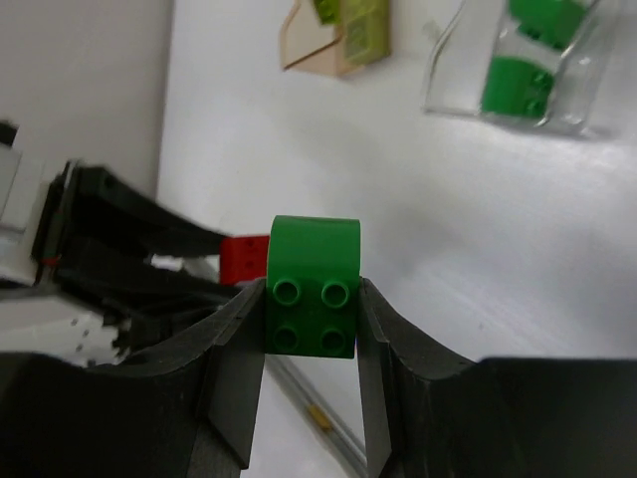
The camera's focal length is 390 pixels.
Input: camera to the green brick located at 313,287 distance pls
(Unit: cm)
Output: I'd say 13.1 cm.
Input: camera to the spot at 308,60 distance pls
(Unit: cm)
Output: I'd say 32.8 cm.
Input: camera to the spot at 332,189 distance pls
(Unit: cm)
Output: I'd say 40.8 cm.
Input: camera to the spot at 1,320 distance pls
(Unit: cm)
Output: I'd say 70.7 cm.
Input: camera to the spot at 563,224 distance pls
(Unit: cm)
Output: I'd say 25.0 cm.
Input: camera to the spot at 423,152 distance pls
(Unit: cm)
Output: I'd say 32.3 cm.
